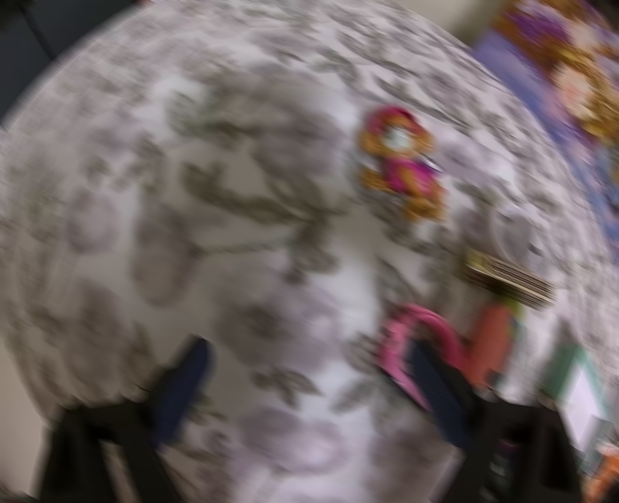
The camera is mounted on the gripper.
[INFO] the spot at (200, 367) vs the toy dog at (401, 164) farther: the toy dog at (401, 164)
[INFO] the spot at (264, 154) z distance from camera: 16.2 centimeters
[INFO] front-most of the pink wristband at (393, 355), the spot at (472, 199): the pink wristband at (393, 355)
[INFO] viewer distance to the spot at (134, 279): 13.4 centimeters
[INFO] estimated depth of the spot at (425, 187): 14.8 centimeters
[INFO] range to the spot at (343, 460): 12.2 centimeters
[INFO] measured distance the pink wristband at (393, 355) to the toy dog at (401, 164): 11.2 centimeters
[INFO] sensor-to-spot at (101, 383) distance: 11.5 centimeters
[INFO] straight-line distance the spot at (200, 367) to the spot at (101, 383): 10.3 centimeters
